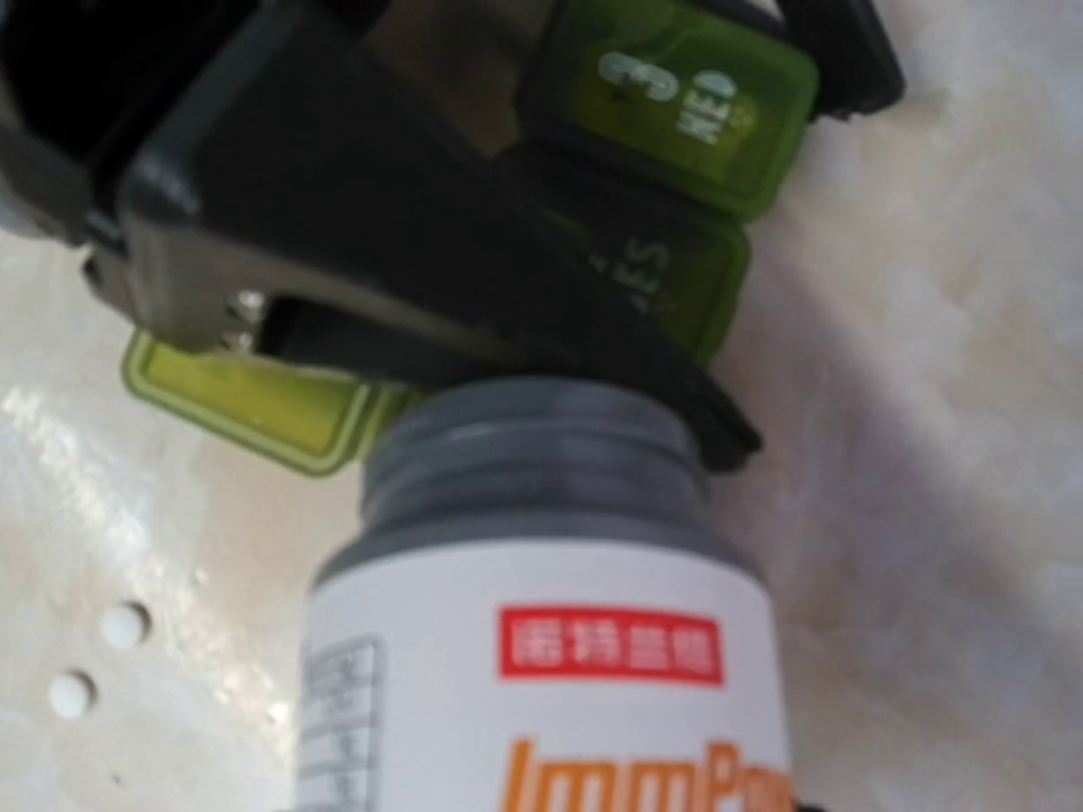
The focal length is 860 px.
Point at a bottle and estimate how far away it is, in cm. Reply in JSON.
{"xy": [538, 635], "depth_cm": 6.7}
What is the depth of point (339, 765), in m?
0.068
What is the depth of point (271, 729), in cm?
14.6
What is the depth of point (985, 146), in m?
0.143
